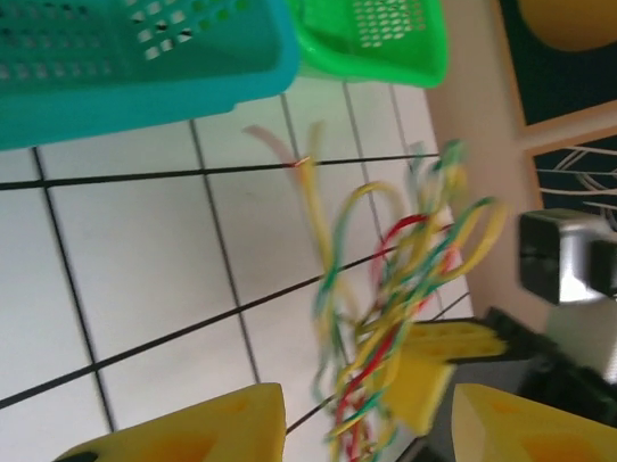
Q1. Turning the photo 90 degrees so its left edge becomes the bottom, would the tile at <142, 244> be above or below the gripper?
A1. below

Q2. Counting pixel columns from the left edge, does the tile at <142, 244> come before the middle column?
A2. yes

